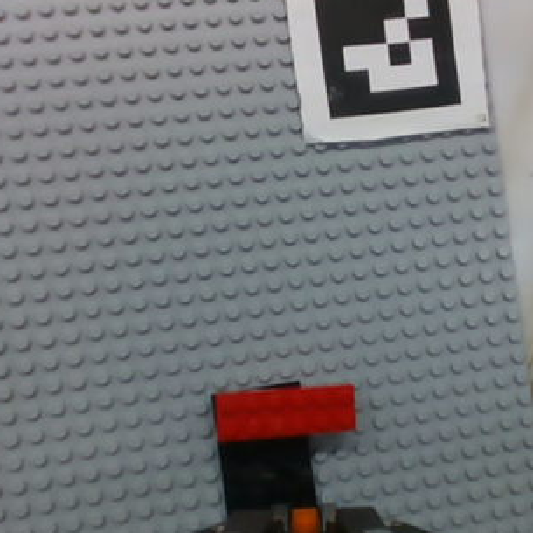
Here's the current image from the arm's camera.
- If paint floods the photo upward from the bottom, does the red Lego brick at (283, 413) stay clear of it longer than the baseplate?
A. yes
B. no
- B.
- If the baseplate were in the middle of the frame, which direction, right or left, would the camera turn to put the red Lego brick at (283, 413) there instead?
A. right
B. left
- A.
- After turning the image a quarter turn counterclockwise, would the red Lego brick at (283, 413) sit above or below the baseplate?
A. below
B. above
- B.
